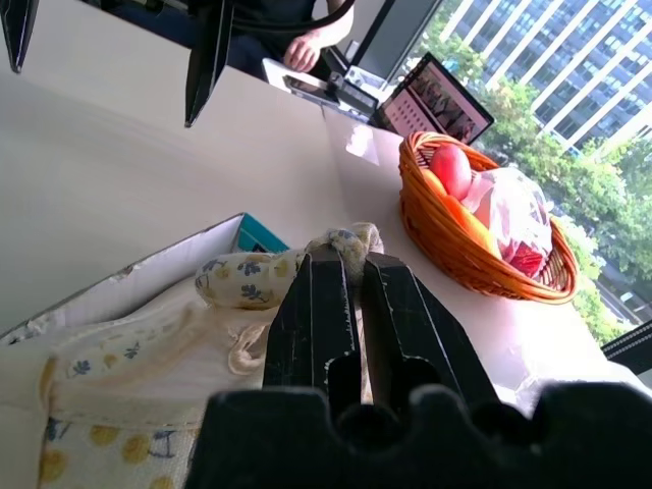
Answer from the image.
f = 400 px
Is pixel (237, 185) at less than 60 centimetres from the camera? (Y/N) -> Y
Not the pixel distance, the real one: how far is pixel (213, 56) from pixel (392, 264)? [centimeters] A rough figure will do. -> 17
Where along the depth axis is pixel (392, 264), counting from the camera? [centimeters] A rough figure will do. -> 9
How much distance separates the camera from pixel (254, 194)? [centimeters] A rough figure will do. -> 37
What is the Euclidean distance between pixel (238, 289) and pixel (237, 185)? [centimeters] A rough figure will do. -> 27
